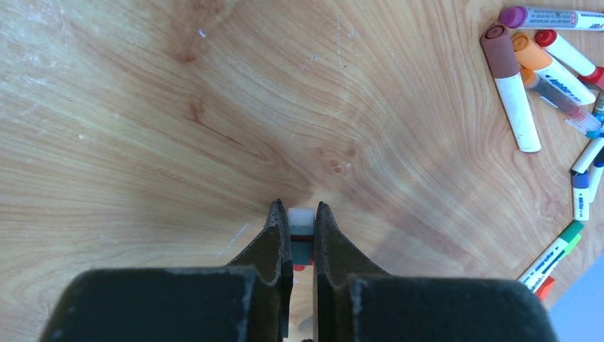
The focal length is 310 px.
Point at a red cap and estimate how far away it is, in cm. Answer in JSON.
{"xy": [546, 35], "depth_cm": 17.6}
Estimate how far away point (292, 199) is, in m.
0.15
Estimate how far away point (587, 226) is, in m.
0.44
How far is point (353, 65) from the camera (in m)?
0.13
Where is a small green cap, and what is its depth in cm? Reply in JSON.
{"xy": [575, 226], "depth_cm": 38.7}
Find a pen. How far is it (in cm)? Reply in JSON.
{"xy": [496, 40], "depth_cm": 15.7}
